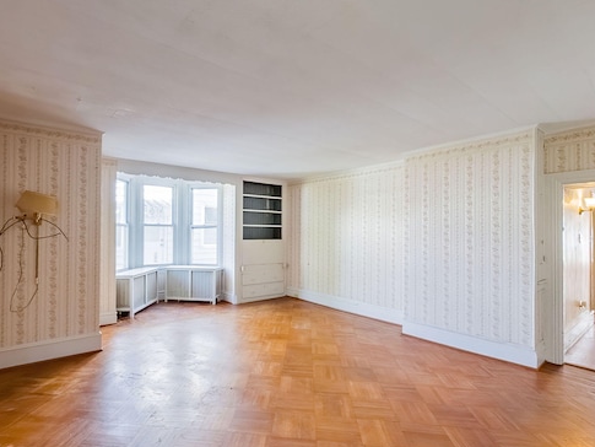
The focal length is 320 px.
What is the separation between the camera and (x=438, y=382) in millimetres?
3038

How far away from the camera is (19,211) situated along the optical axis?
299cm

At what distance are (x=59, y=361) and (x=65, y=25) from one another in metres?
3.13

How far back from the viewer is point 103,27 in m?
1.63

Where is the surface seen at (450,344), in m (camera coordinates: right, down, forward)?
(1.82, 1.45, 4.01)

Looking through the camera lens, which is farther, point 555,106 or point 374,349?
point 374,349

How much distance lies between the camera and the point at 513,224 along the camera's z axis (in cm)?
363

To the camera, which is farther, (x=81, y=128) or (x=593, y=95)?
(x=81, y=128)

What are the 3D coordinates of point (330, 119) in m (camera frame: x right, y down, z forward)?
(0.30, -0.98, 3.13)

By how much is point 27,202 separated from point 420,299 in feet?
14.8

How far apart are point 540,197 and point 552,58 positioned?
1891mm

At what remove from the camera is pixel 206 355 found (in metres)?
3.45

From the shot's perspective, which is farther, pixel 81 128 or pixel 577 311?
pixel 577 311

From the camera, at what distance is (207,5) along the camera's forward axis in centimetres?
151

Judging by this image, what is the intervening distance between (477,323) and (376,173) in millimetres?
2600

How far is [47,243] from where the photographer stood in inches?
124

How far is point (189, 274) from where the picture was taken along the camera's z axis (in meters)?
6.14

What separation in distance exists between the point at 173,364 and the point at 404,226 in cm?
341

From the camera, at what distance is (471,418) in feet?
8.06

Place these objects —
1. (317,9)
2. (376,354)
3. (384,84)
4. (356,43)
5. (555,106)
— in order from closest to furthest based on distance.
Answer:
1. (317,9)
2. (356,43)
3. (384,84)
4. (555,106)
5. (376,354)

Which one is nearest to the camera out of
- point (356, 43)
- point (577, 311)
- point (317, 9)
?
point (317, 9)

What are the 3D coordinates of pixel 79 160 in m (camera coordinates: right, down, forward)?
(-2.37, -0.68, 3.34)

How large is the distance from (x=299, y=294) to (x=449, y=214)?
344 cm
